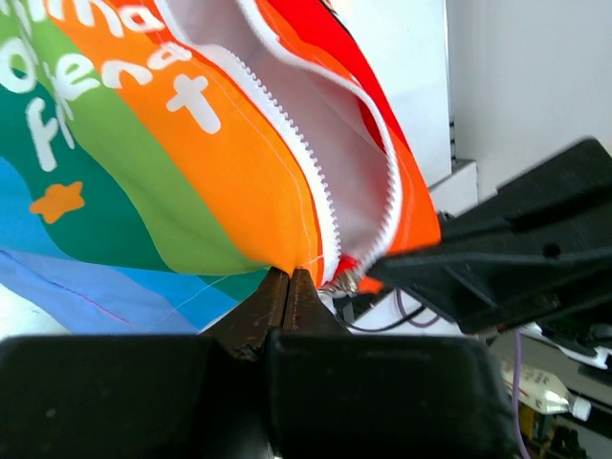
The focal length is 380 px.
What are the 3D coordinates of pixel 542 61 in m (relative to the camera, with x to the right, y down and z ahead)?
(0.346, -0.251, 0.543)

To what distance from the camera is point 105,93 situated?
144 millimetres

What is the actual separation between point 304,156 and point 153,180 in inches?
2.34

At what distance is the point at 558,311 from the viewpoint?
190 mm

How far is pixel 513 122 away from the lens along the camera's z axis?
1.984 ft

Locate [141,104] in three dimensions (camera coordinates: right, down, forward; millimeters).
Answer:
(-63, -49, 143)

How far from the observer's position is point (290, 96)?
6.07 inches

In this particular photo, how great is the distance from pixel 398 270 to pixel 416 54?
0.450 meters

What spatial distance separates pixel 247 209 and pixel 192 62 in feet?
0.208

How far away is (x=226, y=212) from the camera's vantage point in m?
0.138

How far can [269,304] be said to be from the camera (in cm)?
10.3

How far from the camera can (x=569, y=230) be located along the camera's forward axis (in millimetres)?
164

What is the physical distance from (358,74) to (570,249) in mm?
118

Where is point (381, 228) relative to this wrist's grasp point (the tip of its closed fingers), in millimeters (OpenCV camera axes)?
(38, -19, 8)

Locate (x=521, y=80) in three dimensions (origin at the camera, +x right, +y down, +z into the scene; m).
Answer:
(0.332, -0.235, 0.573)

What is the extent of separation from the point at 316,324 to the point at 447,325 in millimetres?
703

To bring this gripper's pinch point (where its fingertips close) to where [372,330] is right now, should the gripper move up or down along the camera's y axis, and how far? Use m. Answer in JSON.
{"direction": "down", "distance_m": 0.127}

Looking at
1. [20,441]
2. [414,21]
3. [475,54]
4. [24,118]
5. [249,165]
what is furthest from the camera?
[475,54]

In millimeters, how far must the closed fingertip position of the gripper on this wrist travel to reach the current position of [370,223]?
40

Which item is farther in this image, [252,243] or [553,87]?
[553,87]

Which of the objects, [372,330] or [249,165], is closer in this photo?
[249,165]

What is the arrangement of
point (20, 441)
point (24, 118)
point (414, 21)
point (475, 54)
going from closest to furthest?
point (20, 441), point (24, 118), point (414, 21), point (475, 54)

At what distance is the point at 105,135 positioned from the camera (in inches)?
5.74

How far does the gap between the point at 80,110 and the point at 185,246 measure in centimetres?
6.6

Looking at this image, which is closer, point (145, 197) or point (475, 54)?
point (145, 197)

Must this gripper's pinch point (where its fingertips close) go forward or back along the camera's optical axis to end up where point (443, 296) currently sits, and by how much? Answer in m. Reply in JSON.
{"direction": "forward", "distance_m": 0.053}

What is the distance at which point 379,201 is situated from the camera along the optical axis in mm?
157
